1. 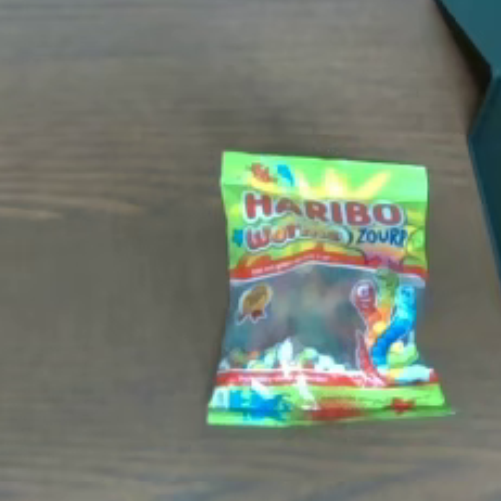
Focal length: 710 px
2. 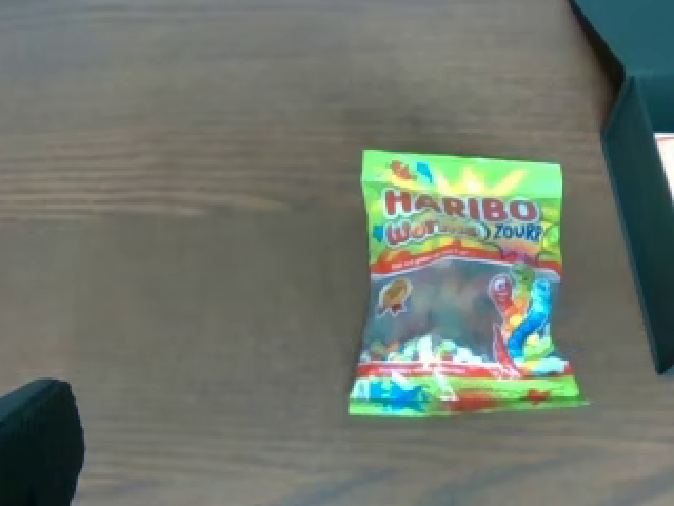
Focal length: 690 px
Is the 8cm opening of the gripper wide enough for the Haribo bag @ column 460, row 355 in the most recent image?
no
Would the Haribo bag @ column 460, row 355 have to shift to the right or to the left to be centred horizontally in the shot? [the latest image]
left
